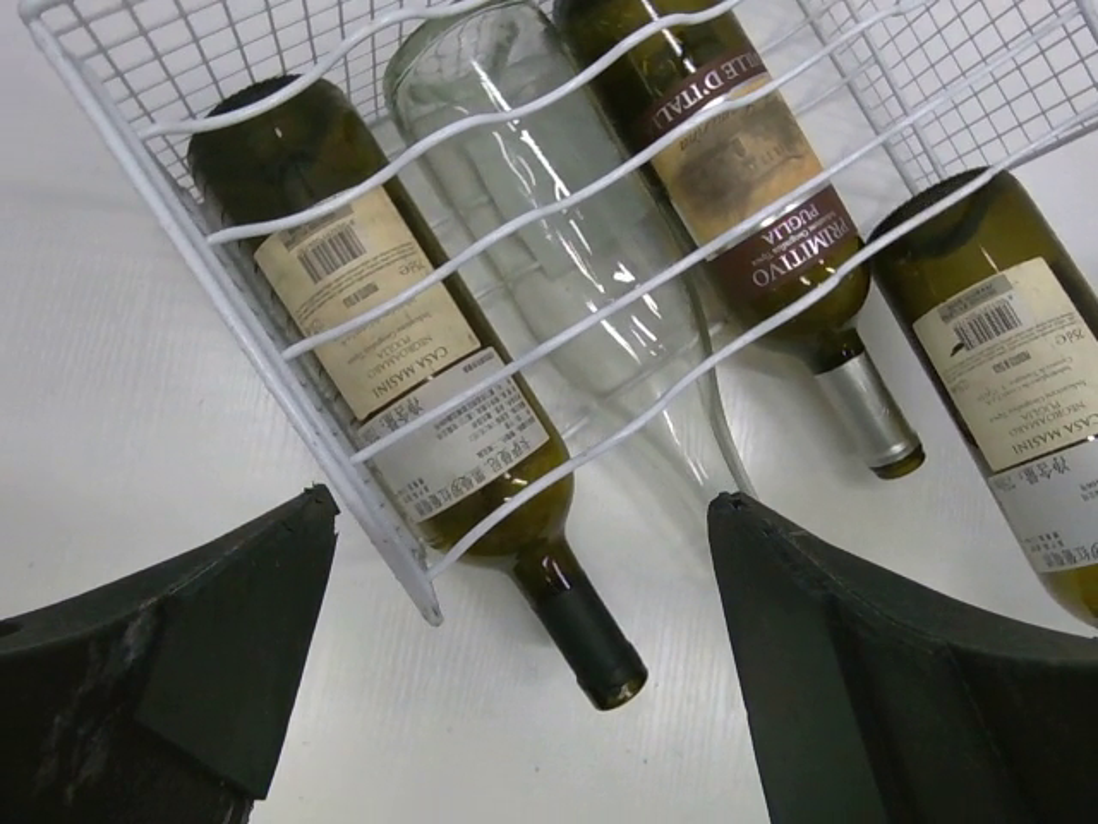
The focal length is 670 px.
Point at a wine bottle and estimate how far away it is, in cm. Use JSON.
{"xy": [992, 304], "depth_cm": 28.4}
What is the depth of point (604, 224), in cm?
28.3
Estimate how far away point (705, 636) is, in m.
0.362
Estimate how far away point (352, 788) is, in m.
0.317
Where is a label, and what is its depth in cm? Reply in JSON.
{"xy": [1013, 351], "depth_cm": 28.1}
